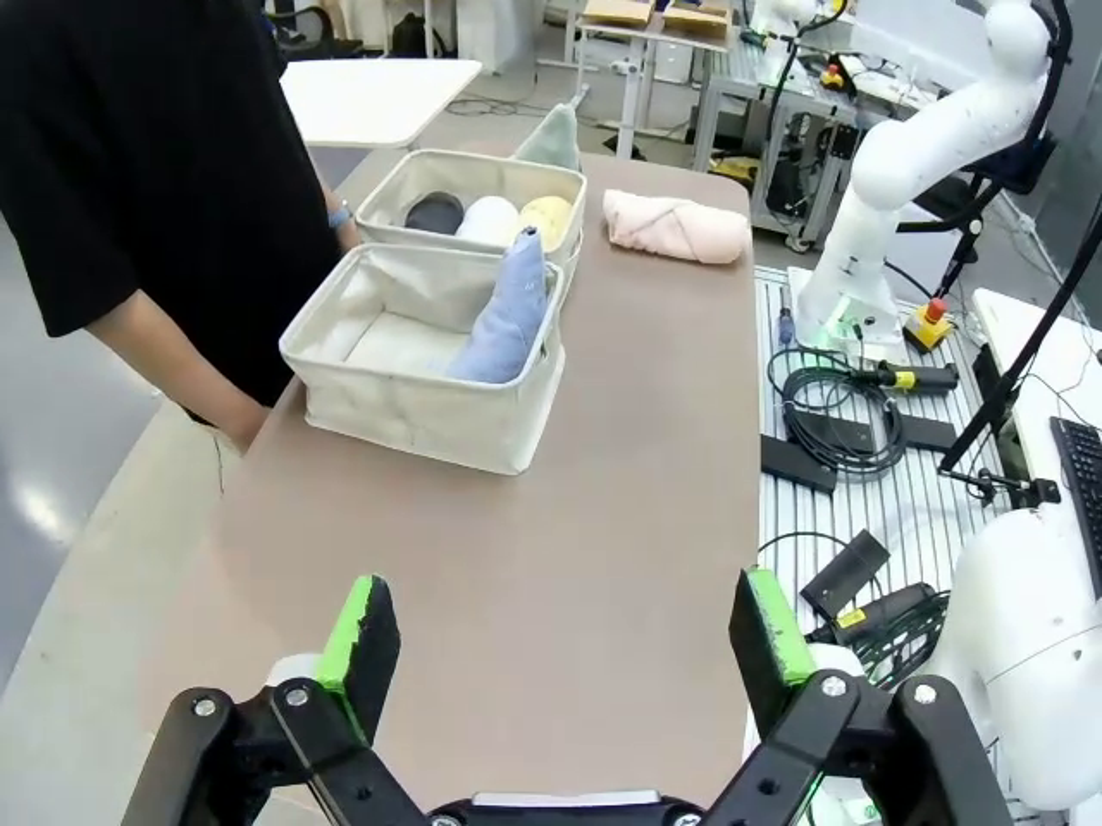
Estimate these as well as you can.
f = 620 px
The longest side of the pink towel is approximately 24 centimeters.
